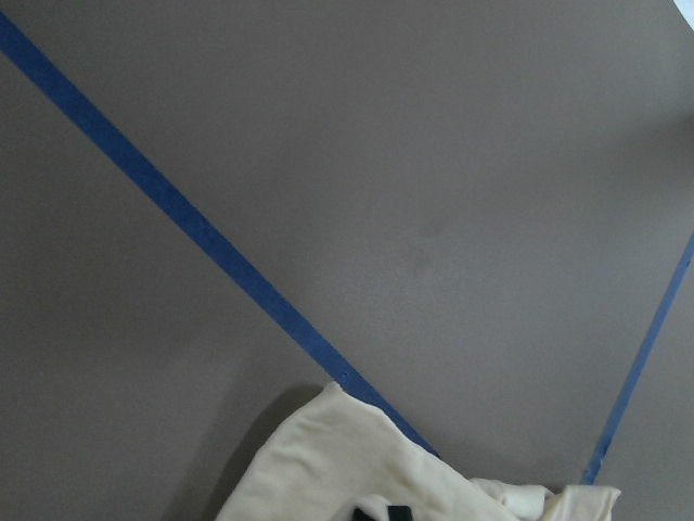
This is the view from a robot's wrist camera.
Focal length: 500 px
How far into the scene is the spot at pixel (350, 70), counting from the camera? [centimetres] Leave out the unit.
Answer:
24.6
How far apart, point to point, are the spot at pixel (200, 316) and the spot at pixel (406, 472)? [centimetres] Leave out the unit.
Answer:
11.8
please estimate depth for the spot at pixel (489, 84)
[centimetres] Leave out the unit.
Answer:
29.1
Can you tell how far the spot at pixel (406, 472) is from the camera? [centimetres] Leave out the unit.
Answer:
23.3
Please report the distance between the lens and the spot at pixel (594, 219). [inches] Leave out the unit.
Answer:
12.8
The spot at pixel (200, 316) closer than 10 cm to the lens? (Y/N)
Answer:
N
